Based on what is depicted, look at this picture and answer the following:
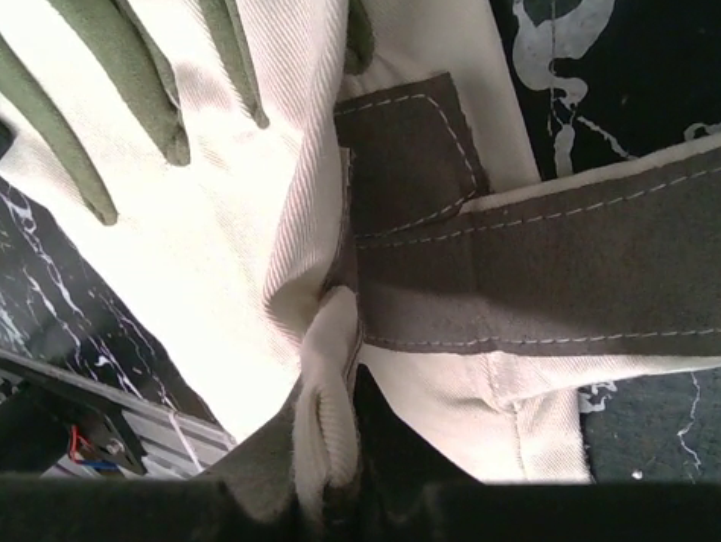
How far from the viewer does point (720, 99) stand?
11.3 cm

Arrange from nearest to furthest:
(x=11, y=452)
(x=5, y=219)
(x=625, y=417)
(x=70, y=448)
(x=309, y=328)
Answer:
(x=309, y=328) < (x=625, y=417) < (x=5, y=219) < (x=11, y=452) < (x=70, y=448)

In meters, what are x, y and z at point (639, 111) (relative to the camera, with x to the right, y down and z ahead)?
(0.056, -0.032, 0.122)

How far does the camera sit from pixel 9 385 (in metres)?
0.488

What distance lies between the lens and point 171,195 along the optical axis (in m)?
0.156

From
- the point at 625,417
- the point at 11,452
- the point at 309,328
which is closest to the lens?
the point at 309,328

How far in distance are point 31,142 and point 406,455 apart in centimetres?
13.6

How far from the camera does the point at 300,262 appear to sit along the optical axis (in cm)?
11.7

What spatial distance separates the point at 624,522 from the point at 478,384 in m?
0.135

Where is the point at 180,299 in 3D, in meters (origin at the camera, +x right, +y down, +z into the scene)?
(-0.055, 0.009, 0.180)

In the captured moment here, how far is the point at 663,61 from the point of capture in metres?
0.115

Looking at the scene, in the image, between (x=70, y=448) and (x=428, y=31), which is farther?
(x=70, y=448)

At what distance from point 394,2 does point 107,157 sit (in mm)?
83

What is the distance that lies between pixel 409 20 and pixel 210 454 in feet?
0.980

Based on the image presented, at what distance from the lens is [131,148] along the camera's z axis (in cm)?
15.2

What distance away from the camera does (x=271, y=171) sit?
0.448 feet

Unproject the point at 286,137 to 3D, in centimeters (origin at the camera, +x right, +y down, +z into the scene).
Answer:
(-1.6, -2.8, 12.8)

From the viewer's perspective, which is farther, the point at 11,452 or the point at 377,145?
the point at 11,452

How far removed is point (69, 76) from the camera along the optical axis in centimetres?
14.4

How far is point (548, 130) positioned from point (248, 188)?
0.070 metres

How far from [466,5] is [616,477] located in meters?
0.143

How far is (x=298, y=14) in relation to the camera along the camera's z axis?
112mm

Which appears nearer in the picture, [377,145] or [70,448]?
[377,145]
